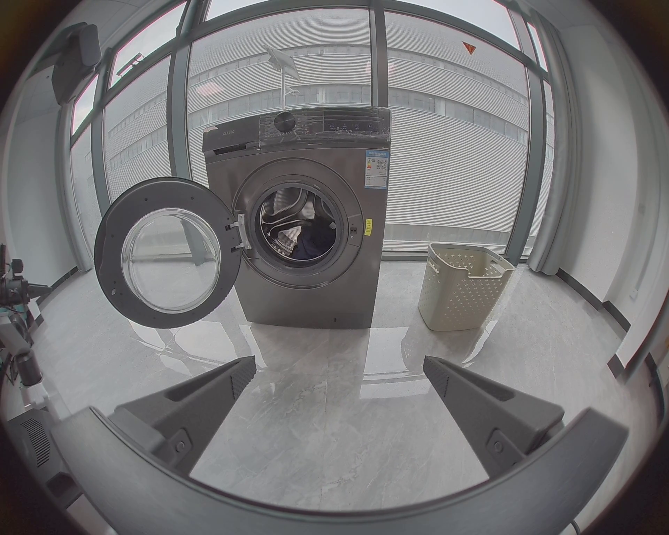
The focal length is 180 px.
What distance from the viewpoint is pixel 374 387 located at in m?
0.555

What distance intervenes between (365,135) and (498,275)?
84.9 centimetres

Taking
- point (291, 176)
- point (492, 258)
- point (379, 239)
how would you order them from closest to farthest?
point (291, 176)
point (379, 239)
point (492, 258)

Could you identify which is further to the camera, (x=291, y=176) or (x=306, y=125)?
(x=291, y=176)

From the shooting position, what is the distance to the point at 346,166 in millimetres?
470

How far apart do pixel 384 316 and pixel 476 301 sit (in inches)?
17.21

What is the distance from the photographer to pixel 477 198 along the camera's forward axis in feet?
3.831

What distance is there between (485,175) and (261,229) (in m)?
1.611

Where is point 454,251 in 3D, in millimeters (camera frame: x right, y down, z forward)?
(594, -79, 808)

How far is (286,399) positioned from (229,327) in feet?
1.551

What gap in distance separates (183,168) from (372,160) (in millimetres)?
1457

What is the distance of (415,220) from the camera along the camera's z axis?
50.58 inches

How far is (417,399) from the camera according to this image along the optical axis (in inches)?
19.62

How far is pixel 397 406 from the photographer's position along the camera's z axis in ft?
1.595

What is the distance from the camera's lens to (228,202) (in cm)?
53.2

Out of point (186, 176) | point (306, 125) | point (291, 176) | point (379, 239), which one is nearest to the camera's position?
point (306, 125)

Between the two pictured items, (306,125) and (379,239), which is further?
(379,239)

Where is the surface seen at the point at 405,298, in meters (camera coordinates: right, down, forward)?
(0.400, 0.178, 0.991)

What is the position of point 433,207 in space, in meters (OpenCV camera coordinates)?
(0.740, -0.453, 1.229)

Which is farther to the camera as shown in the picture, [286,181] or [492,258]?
[492,258]

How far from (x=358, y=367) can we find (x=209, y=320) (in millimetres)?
777

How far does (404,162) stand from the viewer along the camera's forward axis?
1.067m

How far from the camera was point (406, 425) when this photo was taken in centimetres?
42.7
